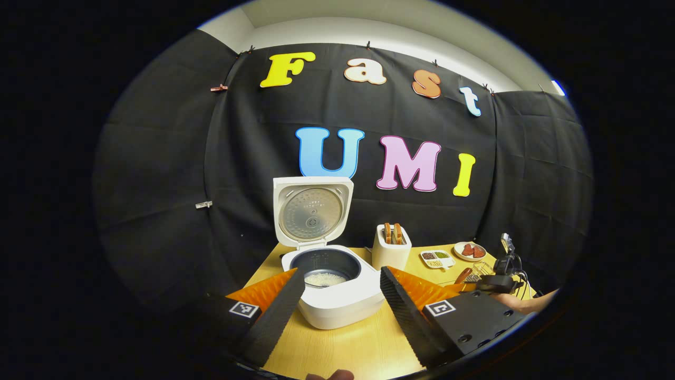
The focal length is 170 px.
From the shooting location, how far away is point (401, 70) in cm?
68.2

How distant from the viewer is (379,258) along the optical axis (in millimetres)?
580

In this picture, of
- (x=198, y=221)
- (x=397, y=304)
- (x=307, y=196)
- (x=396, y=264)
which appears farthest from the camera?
(x=198, y=221)

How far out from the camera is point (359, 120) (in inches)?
29.06

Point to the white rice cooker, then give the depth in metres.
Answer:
(337, 306), 0.260 metres

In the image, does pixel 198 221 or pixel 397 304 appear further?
pixel 198 221

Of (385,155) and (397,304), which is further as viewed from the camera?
(385,155)

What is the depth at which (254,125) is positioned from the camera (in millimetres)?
707

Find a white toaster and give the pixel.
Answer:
[391,250]

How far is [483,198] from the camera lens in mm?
863

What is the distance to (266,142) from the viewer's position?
0.73 metres

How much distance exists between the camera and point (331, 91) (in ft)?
2.29

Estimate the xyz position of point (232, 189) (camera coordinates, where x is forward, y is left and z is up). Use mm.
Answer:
(760, 556, 26)

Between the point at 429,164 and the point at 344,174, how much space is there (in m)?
0.47

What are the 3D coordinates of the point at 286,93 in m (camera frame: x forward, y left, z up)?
(0.683, 0.263, 0.578)

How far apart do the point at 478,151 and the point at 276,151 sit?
1.22 m

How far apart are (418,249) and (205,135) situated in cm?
132.8

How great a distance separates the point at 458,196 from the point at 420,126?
1.707 ft

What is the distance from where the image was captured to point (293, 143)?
0.74 meters
